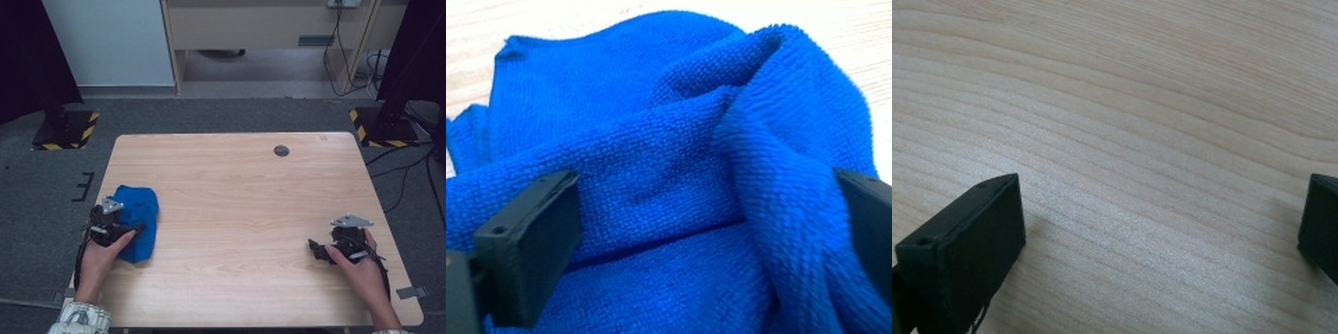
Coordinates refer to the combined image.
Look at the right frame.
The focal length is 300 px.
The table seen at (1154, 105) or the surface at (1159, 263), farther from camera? table seen at (1154, 105)
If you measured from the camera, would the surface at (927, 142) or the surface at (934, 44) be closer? surface at (927, 142)
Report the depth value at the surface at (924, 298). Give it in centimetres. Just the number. 5.8
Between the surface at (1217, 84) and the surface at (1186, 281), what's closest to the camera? surface at (1186, 281)
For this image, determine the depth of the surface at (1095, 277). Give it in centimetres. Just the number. 9.4
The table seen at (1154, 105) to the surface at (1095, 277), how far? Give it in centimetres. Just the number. 7.0
